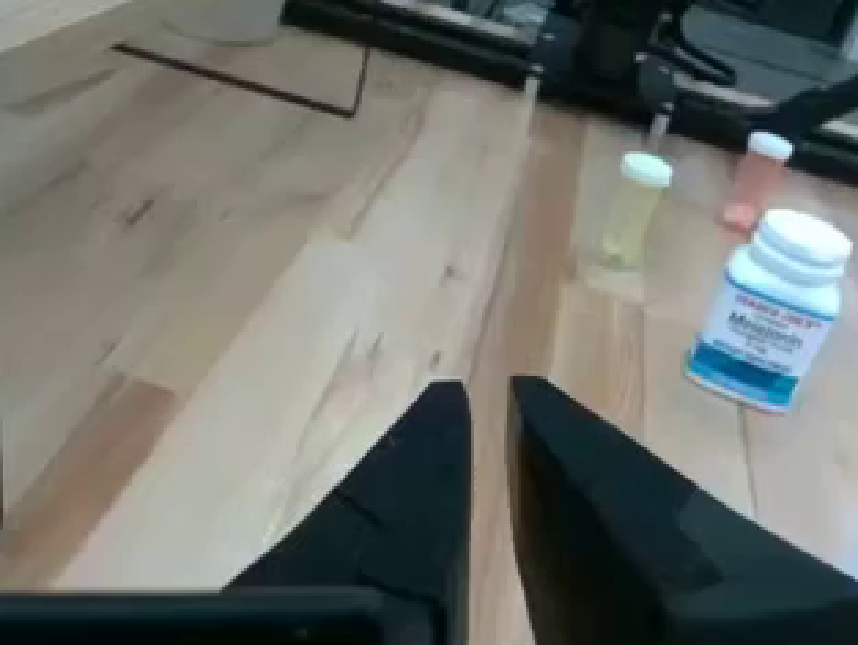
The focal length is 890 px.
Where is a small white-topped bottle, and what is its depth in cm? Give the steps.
Location: (774, 308)
Edges: (738, 398), (812, 217)
Size in pixels = √((812 − 738)² + (398 − 217)²) = 196 px
Actual size ≈ 8.8 cm
Depth = focal length × actual size ÷ size in pixels = 890 × 8.8 ÷ 196 = 40.0 cm
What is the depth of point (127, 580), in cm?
26.2
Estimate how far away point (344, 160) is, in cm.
54.1
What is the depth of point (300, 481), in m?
0.311
